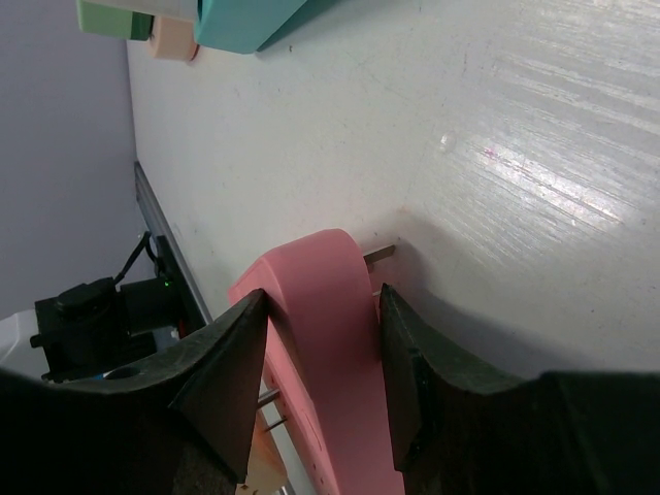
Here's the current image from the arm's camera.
(1) how far between pixel (68, 253) and pixel (614, 302)
In centimeters, please. Answer in JSON.
Solution: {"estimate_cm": 81.4}
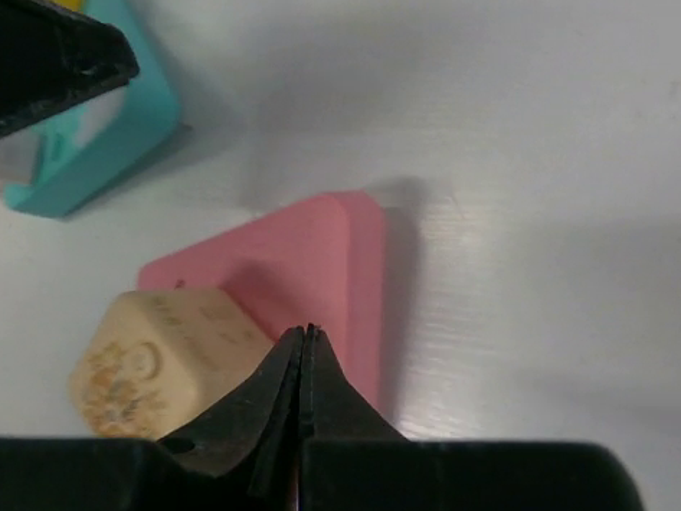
(2) how far between pixel (428, 236) and pixel (308, 16)
In centimeters, please. Answer in JSON.
Solution: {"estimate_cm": 13.1}
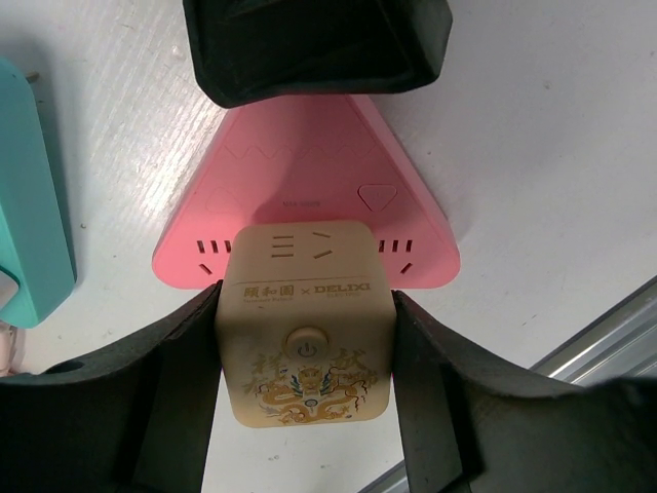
(3) how far between pixel (605, 409) and pixel (111, 420)
In centimeters, please. Answer in JSON.
Solution: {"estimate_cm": 7.1}
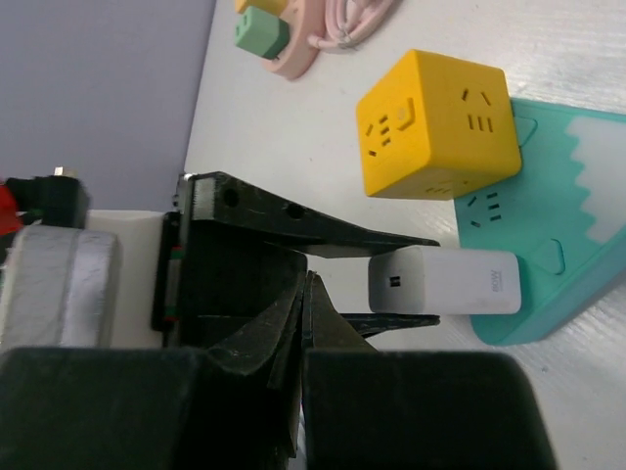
(4) how far between pixel (246, 73) and pixel (61, 82)
In centimeters, please. Answer in JSON.
Solution: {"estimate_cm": 31.3}
